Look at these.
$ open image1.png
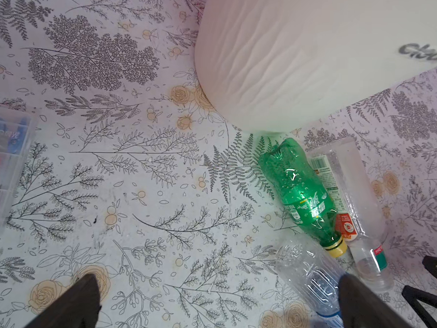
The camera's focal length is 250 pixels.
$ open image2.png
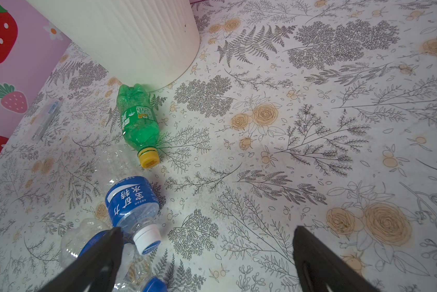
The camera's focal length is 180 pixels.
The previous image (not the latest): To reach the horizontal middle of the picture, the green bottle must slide left.
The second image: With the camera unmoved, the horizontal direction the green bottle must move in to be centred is right.
